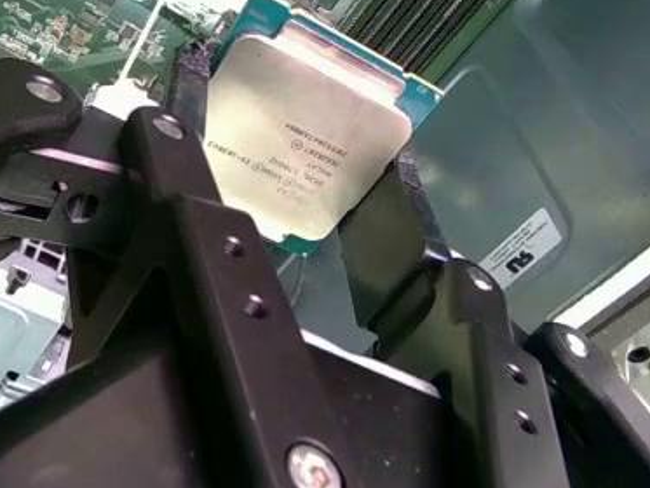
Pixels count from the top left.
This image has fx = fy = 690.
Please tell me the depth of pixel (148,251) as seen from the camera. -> It's 0.090 meters away.
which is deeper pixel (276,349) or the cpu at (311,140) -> I'd go with the cpu at (311,140).
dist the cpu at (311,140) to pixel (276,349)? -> Roughly 0.077 meters.
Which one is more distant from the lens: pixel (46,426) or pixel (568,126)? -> Pixel (568,126) is the more distant one.
